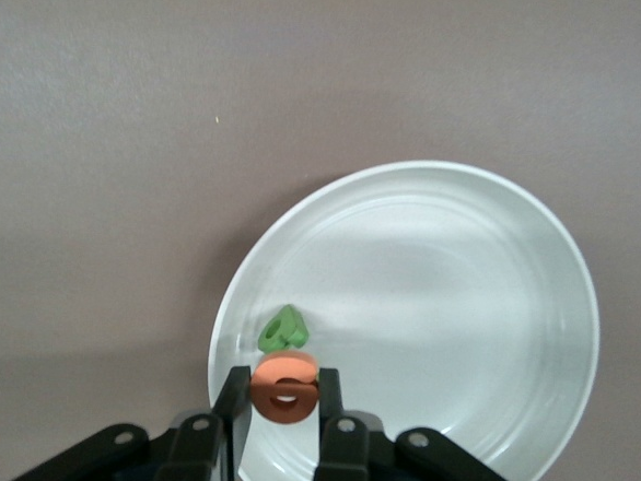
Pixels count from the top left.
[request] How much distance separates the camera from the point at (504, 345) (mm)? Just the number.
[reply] 239
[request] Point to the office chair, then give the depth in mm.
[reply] office chair not found
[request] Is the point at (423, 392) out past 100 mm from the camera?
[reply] yes
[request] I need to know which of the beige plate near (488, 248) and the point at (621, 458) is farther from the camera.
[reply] point at (621, 458)
